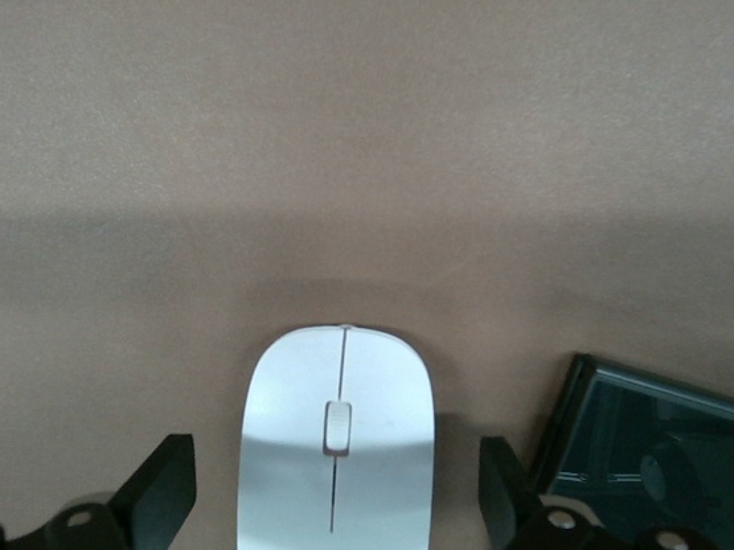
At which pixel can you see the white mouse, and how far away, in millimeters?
[335,463], 144 millimeters

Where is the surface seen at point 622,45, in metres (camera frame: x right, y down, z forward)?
(0.072, -0.065, 0.143)

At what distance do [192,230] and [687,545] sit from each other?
14.6cm

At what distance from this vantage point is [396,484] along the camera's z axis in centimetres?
14.4

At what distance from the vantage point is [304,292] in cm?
16.0

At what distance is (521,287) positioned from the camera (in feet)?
0.508

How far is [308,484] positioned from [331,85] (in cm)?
11.5

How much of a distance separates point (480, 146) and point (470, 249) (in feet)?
0.100

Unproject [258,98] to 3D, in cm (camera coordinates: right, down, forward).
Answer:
(-3.2, -5.2, 15.1)

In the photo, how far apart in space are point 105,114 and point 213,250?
2.05 inches

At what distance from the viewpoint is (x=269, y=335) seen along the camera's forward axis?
0.163 meters

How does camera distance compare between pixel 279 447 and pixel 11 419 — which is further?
pixel 11 419

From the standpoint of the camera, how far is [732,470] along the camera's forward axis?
0.146m

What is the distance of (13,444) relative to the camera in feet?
0.568

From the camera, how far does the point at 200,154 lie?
15.5cm

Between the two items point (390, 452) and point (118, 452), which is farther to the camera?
point (118, 452)

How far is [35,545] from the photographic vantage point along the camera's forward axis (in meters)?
0.105
